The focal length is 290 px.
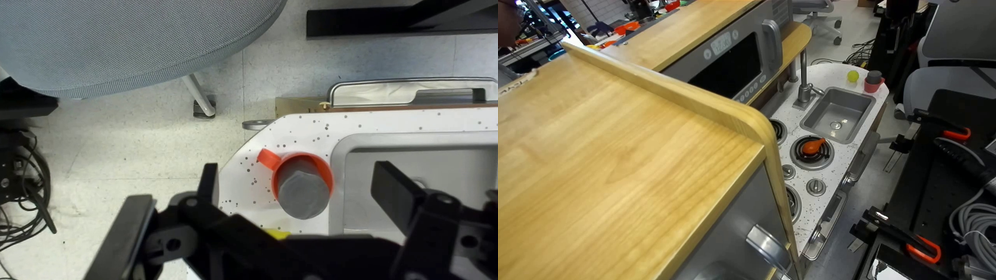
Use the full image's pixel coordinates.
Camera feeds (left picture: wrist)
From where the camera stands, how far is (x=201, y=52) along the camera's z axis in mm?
383

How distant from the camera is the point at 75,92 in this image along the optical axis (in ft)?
1.36

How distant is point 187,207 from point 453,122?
294 millimetres

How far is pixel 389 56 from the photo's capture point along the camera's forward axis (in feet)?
2.68

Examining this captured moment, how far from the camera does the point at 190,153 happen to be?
2.866 feet

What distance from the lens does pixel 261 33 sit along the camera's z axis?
40.3cm

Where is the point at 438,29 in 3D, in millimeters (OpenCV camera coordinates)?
(526, -307, 791)

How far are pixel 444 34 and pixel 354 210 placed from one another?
0.71 metres

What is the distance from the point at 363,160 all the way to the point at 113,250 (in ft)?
1.10

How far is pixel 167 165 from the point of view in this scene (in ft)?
2.90

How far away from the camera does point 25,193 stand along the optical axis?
86.3cm

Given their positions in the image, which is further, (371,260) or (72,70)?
(72,70)

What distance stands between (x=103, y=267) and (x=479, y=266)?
0.446 ft

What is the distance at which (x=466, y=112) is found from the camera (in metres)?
0.28

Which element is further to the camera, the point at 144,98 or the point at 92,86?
the point at 144,98

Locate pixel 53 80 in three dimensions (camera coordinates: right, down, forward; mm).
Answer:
(-276, -84, 402)

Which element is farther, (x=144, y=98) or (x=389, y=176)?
(x=144, y=98)
